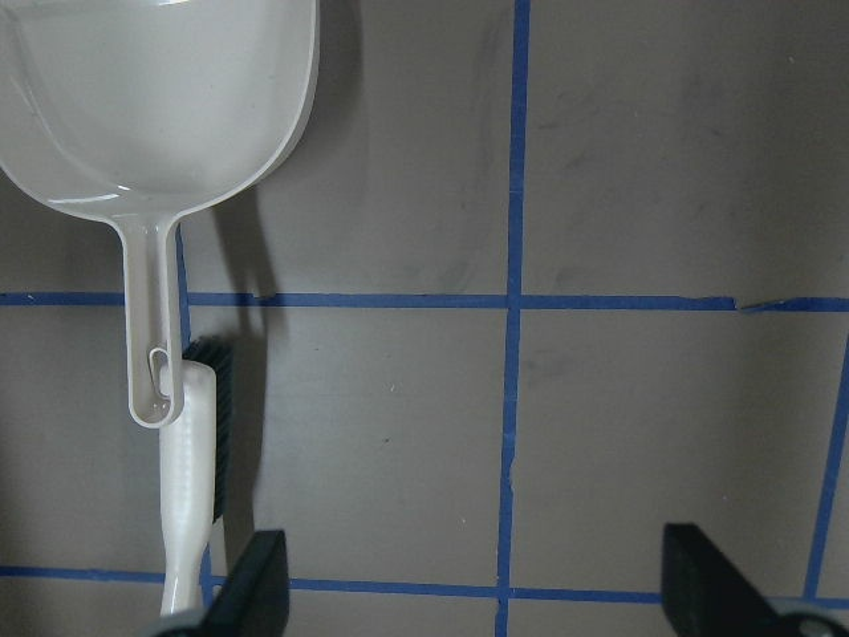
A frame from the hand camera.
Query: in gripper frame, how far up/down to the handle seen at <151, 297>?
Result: up: 49 mm
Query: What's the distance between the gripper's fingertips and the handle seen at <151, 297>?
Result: roughly 287 mm
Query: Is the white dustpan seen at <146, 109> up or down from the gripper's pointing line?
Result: up
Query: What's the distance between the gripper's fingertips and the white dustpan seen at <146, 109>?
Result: roughly 392 mm
